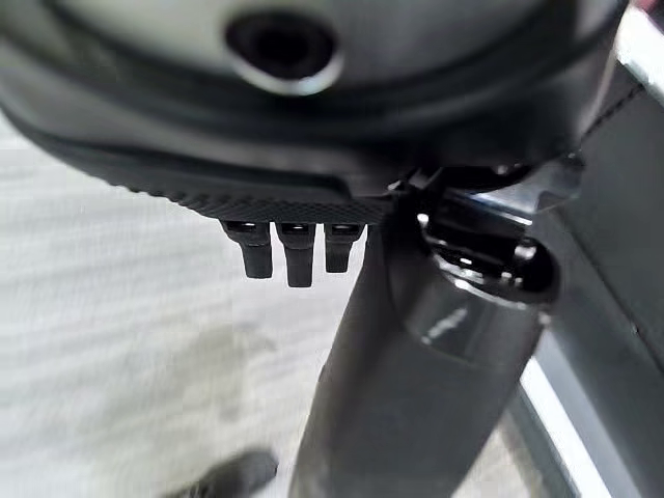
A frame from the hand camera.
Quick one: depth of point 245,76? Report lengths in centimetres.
Around 4.8 centimetres.
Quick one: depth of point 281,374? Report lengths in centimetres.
Around 60.0 centimetres.
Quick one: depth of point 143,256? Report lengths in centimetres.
Around 60.2 centimetres.
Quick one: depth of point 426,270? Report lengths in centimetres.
Around 6.7 centimetres.
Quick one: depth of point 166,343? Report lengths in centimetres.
Around 56.2 centimetres.
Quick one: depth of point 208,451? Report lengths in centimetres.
Around 52.3 centimetres.
